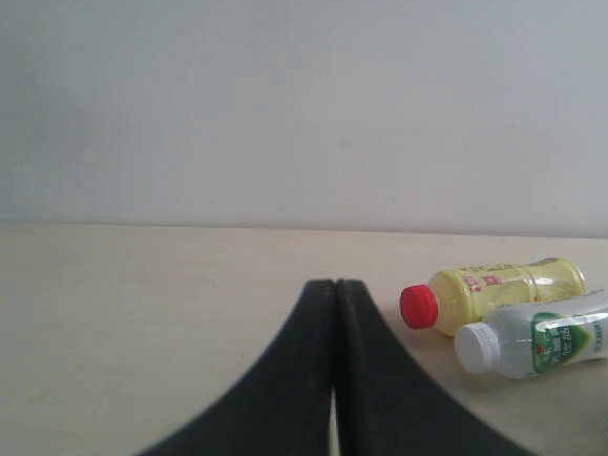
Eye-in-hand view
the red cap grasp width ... 0.038 m.
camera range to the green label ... 0.444 m.
